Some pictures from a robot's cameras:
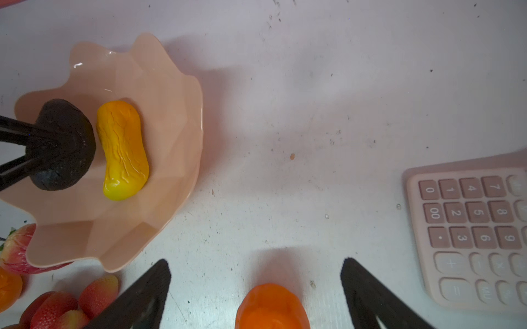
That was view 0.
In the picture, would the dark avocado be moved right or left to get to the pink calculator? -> right
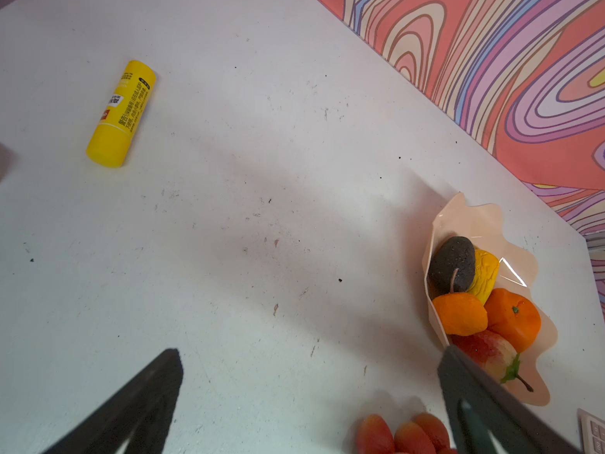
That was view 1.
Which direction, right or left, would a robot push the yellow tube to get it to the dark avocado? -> right
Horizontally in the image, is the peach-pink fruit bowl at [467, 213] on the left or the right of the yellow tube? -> right
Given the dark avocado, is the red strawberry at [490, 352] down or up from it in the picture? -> down
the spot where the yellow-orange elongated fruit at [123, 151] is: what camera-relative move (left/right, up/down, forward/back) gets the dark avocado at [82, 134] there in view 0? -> 43 mm to the right / 18 mm down / 5 mm forward
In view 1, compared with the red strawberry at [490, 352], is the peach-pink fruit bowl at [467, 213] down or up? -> up
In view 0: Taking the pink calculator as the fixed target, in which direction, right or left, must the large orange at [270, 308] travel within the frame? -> right
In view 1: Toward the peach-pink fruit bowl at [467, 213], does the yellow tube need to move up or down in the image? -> down
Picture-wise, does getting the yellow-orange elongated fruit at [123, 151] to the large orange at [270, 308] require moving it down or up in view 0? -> down
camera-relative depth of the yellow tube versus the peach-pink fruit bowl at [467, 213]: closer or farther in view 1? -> closer
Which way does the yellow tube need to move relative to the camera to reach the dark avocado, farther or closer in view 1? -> farther
